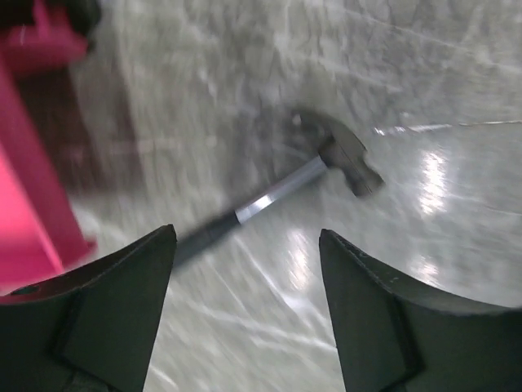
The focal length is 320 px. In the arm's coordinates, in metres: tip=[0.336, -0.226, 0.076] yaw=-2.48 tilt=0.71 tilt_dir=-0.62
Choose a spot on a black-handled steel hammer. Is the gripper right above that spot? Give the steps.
Black-handled steel hammer: at (281, 190)
Going straight down, the gripper lands at: (274, 206)
Offset right in the image ~ 0.005 m
Offset up in the image ~ 0.011 m
Image right, in the arm's axes = (cos(yaw), sin(yaw)) = (cos(-2.48), sin(-2.48)) = (-0.789, -0.614)
Image up, in the arm's axes = (-sin(yaw), cos(yaw)) = (0.614, -0.789)
Move = offset right * image right + offset up * image up = 0.005 * (-0.789, -0.614) + 0.011 * (0.614, -0.789) = (0.003, -0.012) m
Goal = tip + move = (0.336, -0.226) + (0.003, -0.012) = (0.339, -0.238) m
Distance to move = sqrt(0.003**2 + (-0.012)**2) = 0.012 m
Lined up (within 0.02 m)? 0.012 < 0.02, so yes
